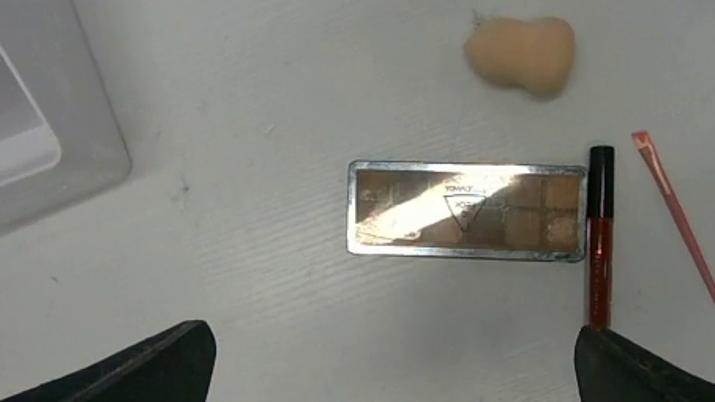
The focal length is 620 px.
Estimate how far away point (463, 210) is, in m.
0.34
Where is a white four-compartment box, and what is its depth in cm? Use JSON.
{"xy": [18, 130], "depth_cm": 34.0}
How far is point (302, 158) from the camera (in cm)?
34.6
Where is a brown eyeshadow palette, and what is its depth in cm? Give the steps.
Location: (411, 208)
Endpoints: (349, 208), (584, 214)
Apparent size = √((584 - 349)² + (214 - 208)²) = 235 px
Physical size ≈ 12.7 cm
Depth = focal length × physical size / apparent size = 620 × 12.7 / 235 = 33.5 cm
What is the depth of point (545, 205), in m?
0.33
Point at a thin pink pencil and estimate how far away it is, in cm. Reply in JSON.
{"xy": [641, 137], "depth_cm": 33.3}
